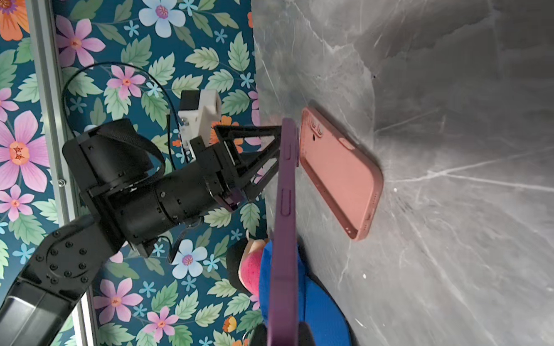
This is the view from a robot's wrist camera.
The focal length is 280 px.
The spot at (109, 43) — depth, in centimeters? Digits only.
57.0

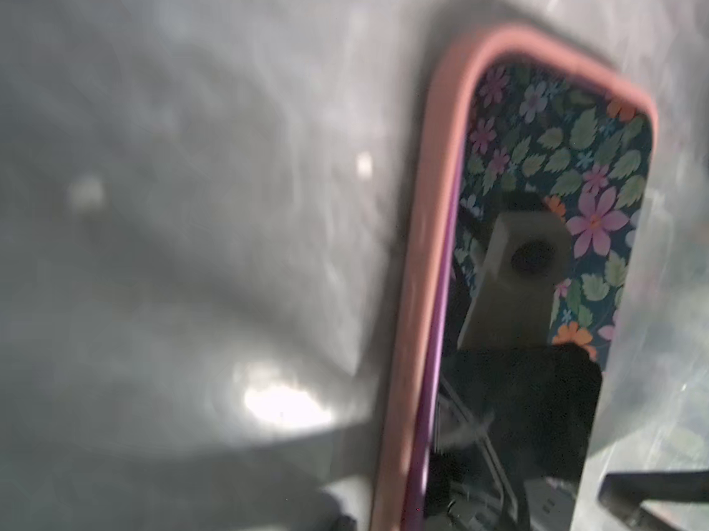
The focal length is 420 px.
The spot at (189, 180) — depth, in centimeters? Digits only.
6.4

